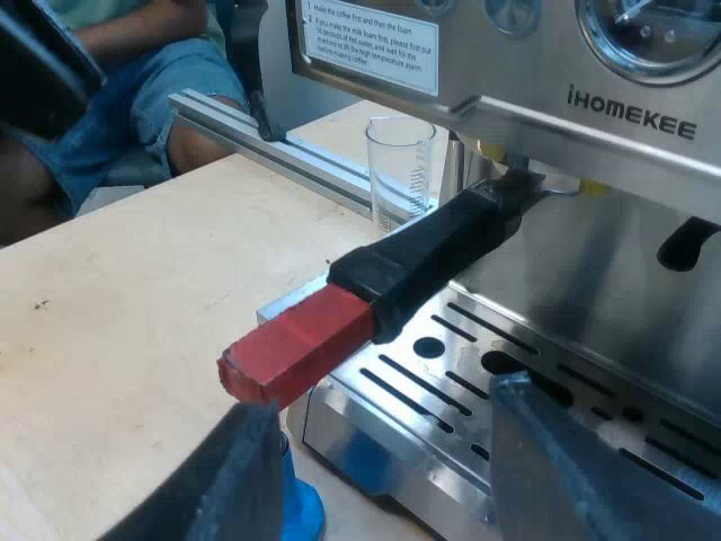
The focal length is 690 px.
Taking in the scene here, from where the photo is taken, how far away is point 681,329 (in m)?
0.350

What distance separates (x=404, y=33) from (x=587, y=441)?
0.187 meters

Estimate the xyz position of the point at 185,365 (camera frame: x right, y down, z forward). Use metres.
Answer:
(-0.128, 0.057, 0.478)

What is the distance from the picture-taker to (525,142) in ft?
0.757

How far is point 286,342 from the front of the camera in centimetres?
20.7

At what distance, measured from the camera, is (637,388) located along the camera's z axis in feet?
1.226

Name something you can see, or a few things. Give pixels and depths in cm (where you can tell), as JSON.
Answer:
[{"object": "measuring glass", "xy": [400, 163]}, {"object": "metal rail", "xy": [282, 152], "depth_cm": 68.0}, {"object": "blue tamper", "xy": [299, 513], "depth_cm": 35.8}]

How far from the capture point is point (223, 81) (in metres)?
1.075

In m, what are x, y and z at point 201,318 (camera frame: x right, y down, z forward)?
(-0.128, 0.027, 0.518)

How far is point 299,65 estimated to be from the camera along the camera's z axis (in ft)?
0.966

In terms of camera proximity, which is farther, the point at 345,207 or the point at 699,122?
the point at 345,207

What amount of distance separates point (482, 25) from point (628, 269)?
7.16 inches

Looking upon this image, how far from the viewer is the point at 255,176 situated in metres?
0.695

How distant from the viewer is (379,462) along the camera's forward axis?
360mm

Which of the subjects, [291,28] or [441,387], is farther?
[441,387]

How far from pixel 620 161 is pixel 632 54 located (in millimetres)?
32

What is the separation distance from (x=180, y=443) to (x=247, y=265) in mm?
187

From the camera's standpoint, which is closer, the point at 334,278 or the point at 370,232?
the point at 334,278
